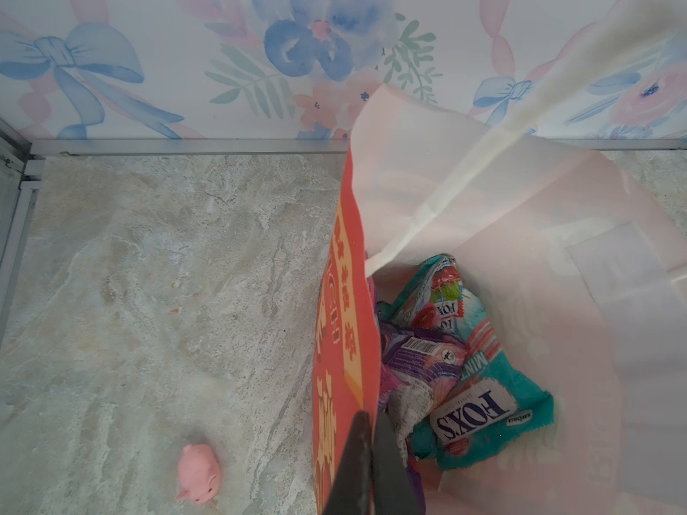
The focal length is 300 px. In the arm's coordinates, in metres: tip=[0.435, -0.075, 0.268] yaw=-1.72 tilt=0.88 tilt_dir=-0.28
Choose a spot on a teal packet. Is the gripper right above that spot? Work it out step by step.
Teal packet: at (497, 406)
Going straight down, the gripper lands at: (335, 405)
Offset right in the image ≈ 0.113 m
Offset up in the image ≈ 0.002 m
Image right, in the arm's axes = (cos(yaw), sin(yaw)) = (cos(-1.72), sin(-1.72)) = (-0.149, -0.989)
Image up, in the arm's axes = (-sin(yaw), cos(yaw)) = (0.989, -0.149)
Move = offset right * image right + offset up * image up = 0.113 * (-0.149, -0.989) + 0.002 * (0.989, -0.149) = (-0.015, -0.112) m
Target = tip + move = (0.435, -0.075) + (-0.015, -0.112) = (0.420, -0.187) m
Length of the move = sqrt((-0.015)^2 + (-0.112)^2) = 0.113 m
Lined up (within 0.02 m)? 0.113 >= 0.02, so no
